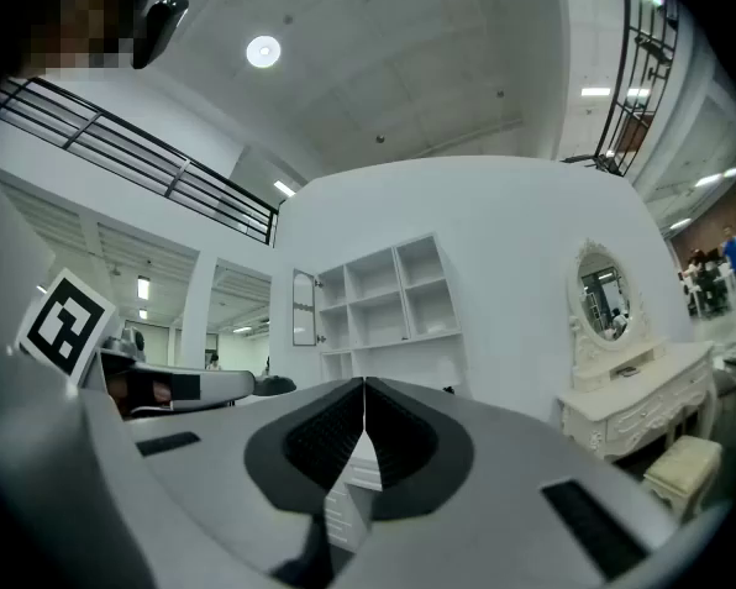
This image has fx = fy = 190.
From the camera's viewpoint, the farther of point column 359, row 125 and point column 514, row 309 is point column 359, row 125.
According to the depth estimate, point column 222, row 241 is 1.96 m from the camera.
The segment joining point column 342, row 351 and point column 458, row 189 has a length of 1.63 m.
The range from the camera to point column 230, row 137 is 2.37 m.
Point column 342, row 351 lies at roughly 1.30 m from the camera.
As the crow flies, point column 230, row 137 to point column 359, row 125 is 2.69 m.
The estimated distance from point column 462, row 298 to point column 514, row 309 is 0.35 m.
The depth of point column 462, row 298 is 1.21 m.
